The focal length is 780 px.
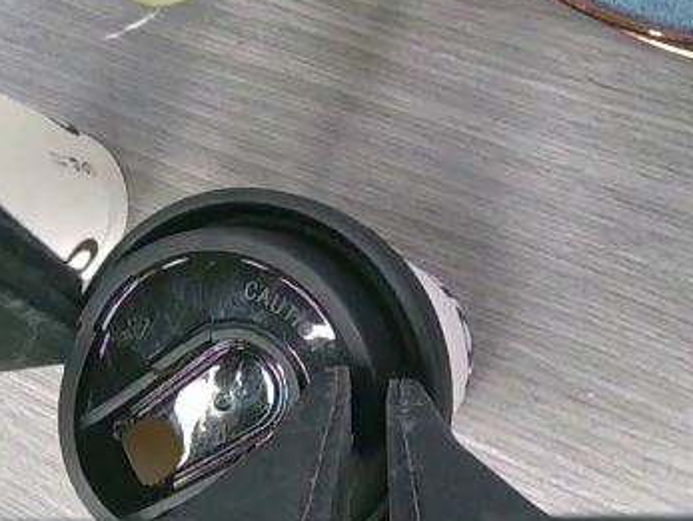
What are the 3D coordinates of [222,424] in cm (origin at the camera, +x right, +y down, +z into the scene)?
(-2.5, 3.4, 15.9)

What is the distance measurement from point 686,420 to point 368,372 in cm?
13.6

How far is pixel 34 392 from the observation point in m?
0.32

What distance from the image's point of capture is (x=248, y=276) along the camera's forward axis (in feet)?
0.52

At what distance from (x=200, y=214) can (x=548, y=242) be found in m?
0.13

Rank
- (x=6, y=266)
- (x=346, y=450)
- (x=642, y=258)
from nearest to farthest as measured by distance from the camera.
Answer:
(x=346, y=450), (x=6, y=266), (x=642, y=258)

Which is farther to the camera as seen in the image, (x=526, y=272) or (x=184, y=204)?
(x=526, y=272)

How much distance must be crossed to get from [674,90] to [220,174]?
0.16 meters

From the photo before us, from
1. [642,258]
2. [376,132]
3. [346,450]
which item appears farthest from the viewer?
[376,132]

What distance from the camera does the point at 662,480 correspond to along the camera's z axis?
0.24 meters

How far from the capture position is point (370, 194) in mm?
273

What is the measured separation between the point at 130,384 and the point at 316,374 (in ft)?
0.15

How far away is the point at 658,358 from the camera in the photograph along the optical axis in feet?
0.79

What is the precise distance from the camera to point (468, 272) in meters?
0.26

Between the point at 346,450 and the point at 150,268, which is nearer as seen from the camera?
the point at 346,450

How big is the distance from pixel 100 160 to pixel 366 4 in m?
0.11

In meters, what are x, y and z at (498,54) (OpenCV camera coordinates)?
(0.050, -0.067, 0.260)

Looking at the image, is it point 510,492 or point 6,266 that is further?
point 6,266

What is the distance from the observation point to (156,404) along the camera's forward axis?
0.16 m

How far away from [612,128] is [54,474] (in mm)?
247

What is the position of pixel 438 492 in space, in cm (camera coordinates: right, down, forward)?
(1.1, 2.6, 8.8)

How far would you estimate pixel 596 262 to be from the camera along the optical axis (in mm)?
247

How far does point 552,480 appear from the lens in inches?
9.81
